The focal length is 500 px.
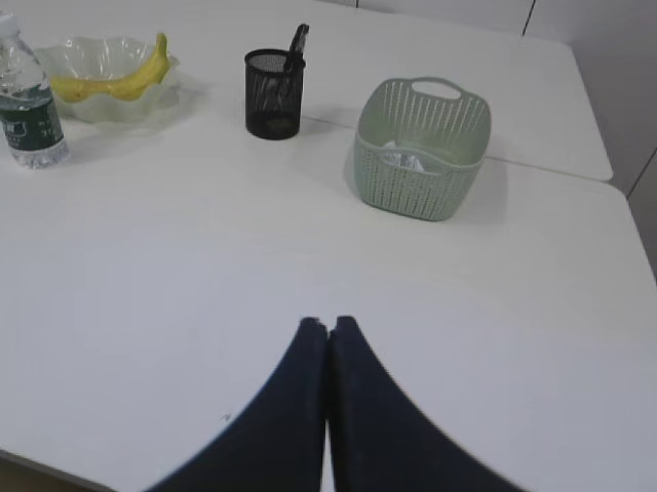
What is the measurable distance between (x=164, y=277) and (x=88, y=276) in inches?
2.81

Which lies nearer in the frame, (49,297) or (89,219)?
(49,297)

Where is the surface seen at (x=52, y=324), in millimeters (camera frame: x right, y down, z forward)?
(-245, 87, 449)

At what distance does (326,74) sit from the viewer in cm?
90.9

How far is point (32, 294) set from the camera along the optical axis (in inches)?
18.60

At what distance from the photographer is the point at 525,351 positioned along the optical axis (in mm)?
478

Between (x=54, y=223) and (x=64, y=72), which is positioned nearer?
(x=54, y=223)

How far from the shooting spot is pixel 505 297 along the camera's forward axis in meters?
0.529

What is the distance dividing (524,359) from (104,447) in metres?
0.361

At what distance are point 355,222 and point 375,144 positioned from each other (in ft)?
0.491

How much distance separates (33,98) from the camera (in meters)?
0.567

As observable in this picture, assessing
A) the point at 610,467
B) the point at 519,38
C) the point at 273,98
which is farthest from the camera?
the point at 519,38

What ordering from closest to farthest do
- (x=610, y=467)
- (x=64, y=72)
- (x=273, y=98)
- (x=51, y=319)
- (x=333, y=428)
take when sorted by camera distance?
(x=333, y=428), (x=610, y=467), (x=51, y=319), (x=273, y=98), (x=64, y=72)

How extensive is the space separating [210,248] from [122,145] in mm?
239

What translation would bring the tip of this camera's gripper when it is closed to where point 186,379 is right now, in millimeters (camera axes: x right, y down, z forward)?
(-119, 102, 299)

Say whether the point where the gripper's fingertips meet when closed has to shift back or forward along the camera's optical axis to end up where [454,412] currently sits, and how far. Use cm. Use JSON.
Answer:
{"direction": "forward", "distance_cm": 30.0}

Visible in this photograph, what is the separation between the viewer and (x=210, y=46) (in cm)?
95.1

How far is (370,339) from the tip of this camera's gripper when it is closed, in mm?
361

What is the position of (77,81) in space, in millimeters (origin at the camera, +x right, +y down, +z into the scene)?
(-353, -203, 709)

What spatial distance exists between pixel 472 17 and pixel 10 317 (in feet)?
3.632

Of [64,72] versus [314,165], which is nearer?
[314,165]

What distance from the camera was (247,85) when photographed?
693 millimetres

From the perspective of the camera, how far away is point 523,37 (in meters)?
1.161

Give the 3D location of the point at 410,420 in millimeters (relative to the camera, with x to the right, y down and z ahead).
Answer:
(12, 29, 75)

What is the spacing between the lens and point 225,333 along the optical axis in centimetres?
45.9

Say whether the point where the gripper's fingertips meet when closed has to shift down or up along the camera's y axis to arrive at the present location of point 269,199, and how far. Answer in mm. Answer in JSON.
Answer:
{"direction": "up", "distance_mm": 59}

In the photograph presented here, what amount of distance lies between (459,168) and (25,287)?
45.1 cm
